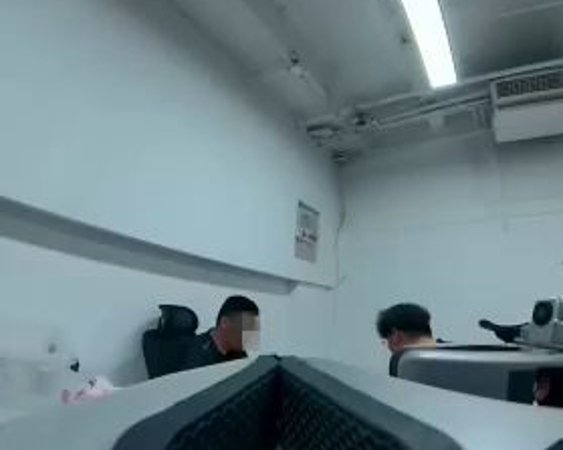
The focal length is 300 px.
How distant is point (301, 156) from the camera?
9.564 ft

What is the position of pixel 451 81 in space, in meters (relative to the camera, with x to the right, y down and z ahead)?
(1.185, -0.984, 1.840)

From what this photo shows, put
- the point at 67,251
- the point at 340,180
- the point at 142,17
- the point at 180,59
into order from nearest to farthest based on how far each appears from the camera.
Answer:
the point at 67,251 → the point at 142,17 → the point at 180,59 → the point at 340,180

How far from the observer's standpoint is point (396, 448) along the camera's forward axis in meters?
0.059

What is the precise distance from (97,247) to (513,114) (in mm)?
3116

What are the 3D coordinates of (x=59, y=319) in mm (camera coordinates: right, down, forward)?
(-1089, 481, 1278)

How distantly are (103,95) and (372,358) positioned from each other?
9.856 ft

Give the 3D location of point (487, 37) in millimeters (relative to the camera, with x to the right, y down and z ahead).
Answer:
(1614, -1440, 1873)

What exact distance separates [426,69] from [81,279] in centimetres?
243.4

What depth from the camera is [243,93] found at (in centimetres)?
230.8

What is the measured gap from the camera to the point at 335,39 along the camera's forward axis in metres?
2.186

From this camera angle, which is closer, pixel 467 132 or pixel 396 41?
pixel 396 41

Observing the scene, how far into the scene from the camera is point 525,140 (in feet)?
8.009

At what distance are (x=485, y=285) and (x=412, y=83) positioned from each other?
1884 mm

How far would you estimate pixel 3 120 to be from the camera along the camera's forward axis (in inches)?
39.23

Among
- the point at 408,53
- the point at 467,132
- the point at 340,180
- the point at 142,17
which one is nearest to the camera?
the point at 142,17

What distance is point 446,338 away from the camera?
245.2cm

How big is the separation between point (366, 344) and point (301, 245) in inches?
46.18

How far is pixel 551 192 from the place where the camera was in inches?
87.43

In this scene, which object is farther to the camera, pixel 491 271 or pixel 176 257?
pixel 491 271

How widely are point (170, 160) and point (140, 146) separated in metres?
0.209

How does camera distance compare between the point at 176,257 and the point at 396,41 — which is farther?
the point at 396,41

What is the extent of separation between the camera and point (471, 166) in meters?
2.707
